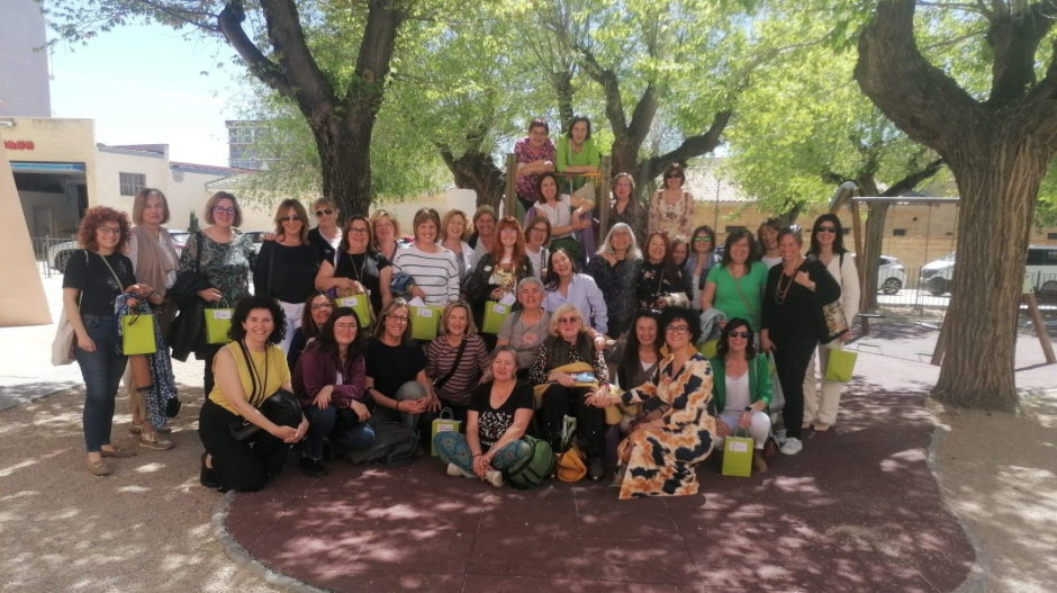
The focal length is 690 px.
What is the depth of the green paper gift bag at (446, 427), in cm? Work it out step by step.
Edge pixels: (460, 420), (430, 453)
Real size ≈ 33.1 cm
Apparent size = √((460 − 430)² + (453 − 420)²) = 45 px
Depth = focal length × real size ÷ apparent size = 690 × 33.1 ÷ 45 = 507.5 cm
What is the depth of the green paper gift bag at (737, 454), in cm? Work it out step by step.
Edge pixels: (737, 436), (737, 476)
Real size ≈ 29.8 cm
Apparent size = 476 − 436 = 40 px
Depth = focal length × real size ÷ apparent size = 690 × 29.8 ÷ 40 = 514.0 cm
